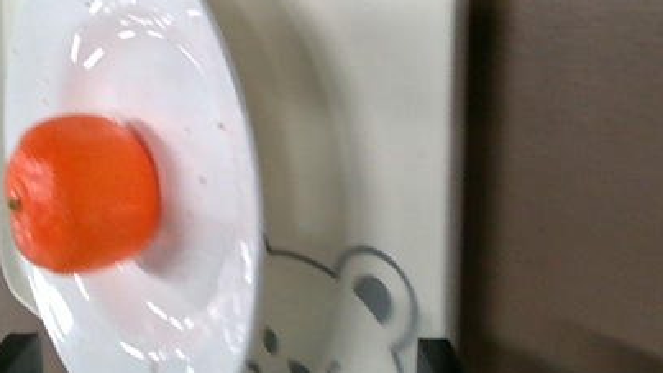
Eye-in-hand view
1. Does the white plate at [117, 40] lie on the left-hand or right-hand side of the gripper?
left
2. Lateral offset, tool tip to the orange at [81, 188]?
0.071 m to the left
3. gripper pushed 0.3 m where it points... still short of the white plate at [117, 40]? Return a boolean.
false
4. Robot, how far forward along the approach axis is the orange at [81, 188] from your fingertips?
about 0.108 m
